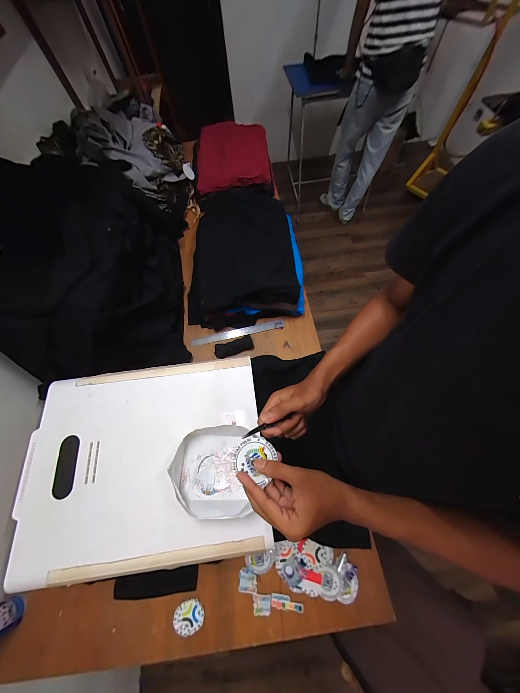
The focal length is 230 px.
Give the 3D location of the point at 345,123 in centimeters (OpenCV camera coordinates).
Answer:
(58.4, -152.8, 159.2)

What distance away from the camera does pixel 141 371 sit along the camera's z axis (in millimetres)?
585

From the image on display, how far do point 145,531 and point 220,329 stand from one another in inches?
22.08

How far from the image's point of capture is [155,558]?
1.431 ft

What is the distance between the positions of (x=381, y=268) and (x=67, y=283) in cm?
201.2

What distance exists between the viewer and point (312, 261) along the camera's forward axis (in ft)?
6.322

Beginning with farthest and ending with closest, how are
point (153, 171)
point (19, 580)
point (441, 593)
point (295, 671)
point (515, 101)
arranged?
point (515, 101) > point (295, 671) > point (153, 171) > point (441, 593) > point (19, 580)

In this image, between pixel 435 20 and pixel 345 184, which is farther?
pixel 345 184

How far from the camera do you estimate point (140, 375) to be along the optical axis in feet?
1.899

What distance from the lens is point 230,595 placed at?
53.5 centimetres

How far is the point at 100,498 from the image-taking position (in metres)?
0.477

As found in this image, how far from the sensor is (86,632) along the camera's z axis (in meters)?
0.527

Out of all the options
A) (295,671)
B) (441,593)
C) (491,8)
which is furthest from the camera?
(491,8)

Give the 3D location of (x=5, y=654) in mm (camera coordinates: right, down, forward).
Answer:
(-580, 703, 527)

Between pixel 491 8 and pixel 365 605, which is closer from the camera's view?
pixel 365 605

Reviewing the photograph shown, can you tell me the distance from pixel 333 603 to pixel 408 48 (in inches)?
94.39

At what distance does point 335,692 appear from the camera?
3.237 ft

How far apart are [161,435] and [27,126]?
123.5 cm

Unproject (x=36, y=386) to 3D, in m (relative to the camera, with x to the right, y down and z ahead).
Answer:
(-0.694, 0.123, 0.719)

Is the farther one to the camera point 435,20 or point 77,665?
point 435,20

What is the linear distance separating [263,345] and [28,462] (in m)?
0.646

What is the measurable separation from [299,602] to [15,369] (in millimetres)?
963

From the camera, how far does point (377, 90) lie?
1.353 m
